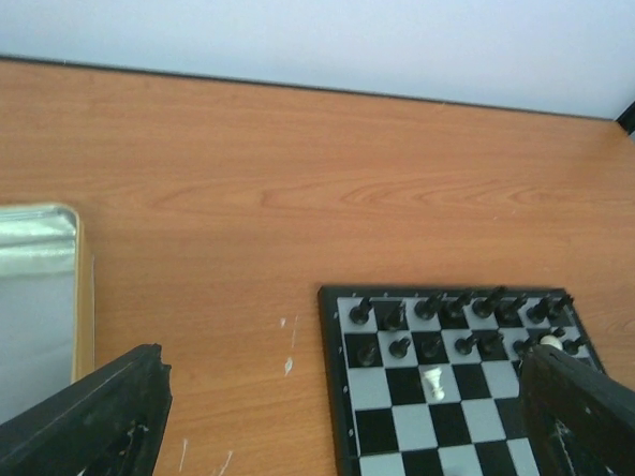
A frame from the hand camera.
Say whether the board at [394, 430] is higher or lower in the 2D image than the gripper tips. lower
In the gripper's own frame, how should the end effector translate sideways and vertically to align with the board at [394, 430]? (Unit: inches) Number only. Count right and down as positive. 1.5, 8.3
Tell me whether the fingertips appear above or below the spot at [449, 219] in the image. below
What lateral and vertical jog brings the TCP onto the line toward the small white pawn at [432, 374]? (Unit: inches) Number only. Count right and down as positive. 2.9, 7.7
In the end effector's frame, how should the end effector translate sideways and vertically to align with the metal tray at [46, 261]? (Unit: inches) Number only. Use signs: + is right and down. -9.8, 4.1
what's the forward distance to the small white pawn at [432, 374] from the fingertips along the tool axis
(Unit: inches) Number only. 7.7
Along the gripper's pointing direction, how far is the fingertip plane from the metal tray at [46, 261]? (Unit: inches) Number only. 8.8
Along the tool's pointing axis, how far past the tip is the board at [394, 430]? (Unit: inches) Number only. 6.0
